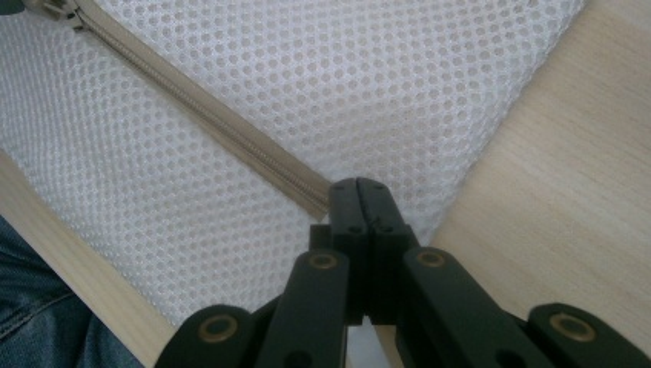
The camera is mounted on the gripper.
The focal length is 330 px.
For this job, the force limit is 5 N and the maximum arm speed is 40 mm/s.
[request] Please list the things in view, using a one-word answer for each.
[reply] Bag, zipper, gripper, table, jeans
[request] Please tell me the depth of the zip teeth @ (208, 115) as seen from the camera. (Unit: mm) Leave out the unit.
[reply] 121
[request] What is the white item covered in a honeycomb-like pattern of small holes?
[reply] A mesh bag
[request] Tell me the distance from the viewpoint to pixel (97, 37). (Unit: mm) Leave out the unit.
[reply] 128
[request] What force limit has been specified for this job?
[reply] 5 N
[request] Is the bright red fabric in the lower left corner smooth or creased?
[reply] The fabric in the lower left corner is dark blue, not bright red.
